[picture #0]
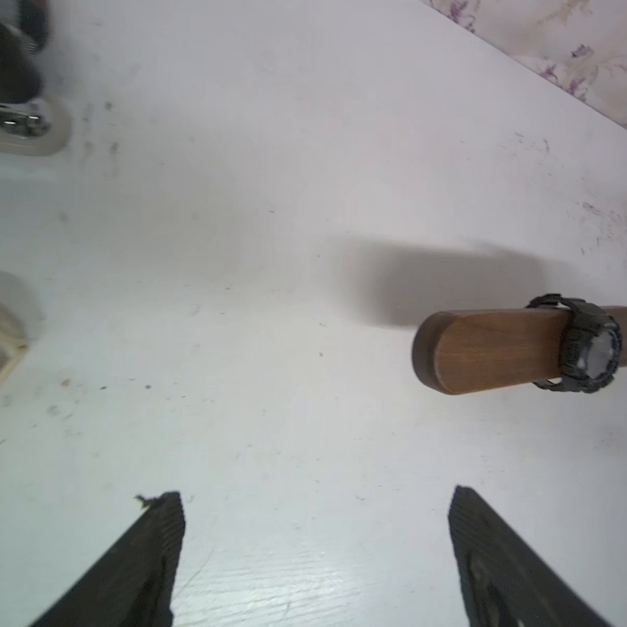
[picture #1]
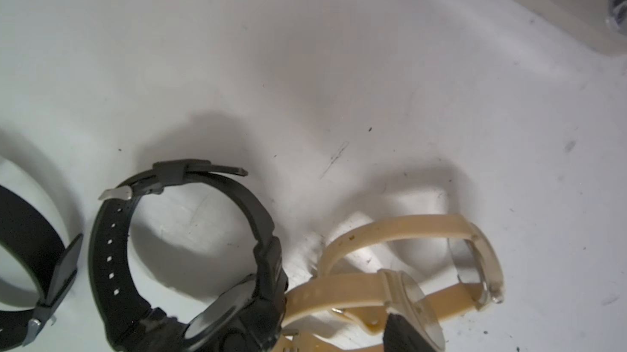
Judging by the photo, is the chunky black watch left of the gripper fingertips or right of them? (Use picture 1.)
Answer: Left
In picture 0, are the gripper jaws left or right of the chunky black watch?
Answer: Left
